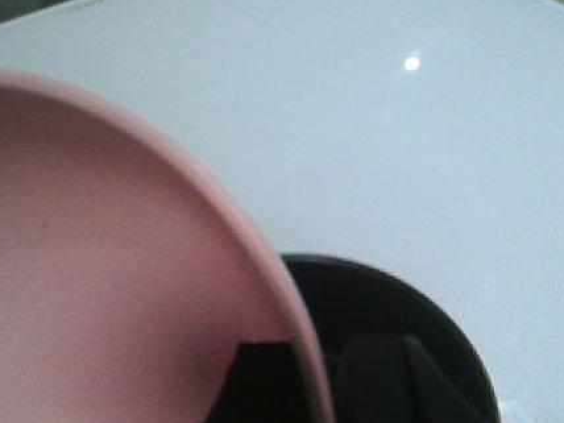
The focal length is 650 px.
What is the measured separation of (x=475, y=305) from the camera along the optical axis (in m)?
0.411

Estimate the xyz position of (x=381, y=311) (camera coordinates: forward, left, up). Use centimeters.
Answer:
(33.9, -5.2, -5.3)

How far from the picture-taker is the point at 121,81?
57.5 cm

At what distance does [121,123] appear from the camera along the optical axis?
12.5cm

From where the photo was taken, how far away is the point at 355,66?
1.947ft

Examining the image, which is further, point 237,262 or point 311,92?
point 311,92

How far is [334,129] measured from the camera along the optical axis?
532 millimetres

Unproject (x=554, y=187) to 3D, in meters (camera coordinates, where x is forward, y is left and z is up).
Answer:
(0.486, -0.207, 0.018)

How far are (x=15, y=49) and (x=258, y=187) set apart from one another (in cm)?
28.7

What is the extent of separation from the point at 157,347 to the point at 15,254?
38 millimetres

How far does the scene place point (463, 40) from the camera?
0.628 meters

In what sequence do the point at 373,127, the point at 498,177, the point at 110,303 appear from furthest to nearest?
the point at 373,127 > the point at 498,177 > the point at 110,303

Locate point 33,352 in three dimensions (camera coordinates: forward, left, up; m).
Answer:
(0.158, 0.059, -0.033)

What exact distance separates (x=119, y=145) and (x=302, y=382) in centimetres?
6.2

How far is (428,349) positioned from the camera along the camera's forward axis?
0.321 meters

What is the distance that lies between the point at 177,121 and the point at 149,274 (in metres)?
0.403

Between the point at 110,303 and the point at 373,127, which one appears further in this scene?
the point at 373,127

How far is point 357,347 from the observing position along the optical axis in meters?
0.105

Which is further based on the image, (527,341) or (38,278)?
(527,341)

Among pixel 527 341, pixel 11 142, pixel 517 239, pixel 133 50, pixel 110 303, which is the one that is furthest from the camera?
pixel 133 50

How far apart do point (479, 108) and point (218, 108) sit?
0.223 metres

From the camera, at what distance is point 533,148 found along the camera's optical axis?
51.7 centimetres

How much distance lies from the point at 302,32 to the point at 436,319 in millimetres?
400
